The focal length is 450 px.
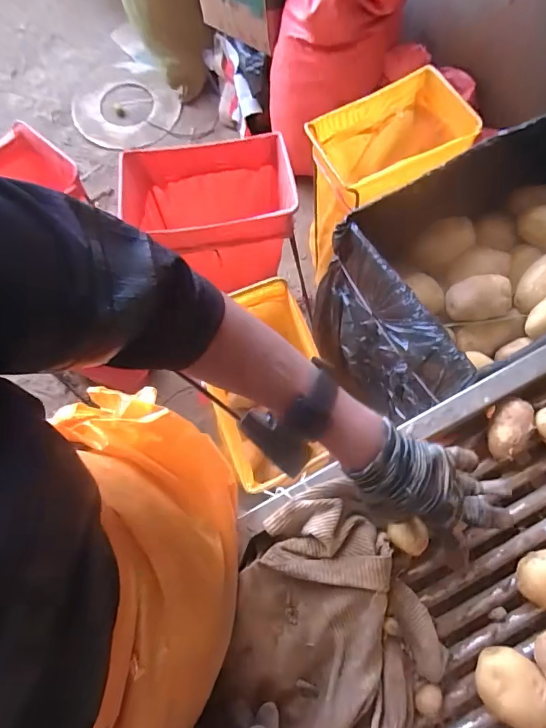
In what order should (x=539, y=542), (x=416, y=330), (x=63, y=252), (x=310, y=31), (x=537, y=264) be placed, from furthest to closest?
(x=310, y=31)
(x=537, y=264)
(x=416, y=330)
(x=539, y=542)
(x=63, y=252)

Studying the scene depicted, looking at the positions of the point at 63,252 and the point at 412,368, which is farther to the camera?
the point at 412,368

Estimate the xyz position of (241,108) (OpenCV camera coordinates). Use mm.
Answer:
(-93, -818, 1597)

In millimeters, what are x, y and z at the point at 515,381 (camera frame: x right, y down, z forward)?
(262, 22, 466)

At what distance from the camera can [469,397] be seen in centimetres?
46.8

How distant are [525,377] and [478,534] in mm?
180

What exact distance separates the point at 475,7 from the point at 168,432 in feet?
4.675

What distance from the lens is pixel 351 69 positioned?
1.280 meters

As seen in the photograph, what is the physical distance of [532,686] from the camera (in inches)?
14.49

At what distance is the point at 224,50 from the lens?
162.9 cm

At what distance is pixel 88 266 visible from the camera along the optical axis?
0.877ft

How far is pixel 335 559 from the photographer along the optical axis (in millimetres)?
429

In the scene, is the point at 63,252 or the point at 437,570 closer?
the point at 63,252

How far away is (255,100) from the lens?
152.6cm

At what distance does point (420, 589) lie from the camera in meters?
0.460

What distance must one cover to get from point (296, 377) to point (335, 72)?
1236mm

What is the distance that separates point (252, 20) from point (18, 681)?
1.664 m

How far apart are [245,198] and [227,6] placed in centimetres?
80.8

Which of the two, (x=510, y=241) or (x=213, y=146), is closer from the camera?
(x=510, y=241)

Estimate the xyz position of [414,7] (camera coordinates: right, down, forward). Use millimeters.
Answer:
(395, -954, 1328)

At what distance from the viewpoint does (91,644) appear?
0.240 meters

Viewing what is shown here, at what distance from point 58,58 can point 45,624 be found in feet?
8.093

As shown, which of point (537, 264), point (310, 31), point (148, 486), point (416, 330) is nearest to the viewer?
point (148, 486)
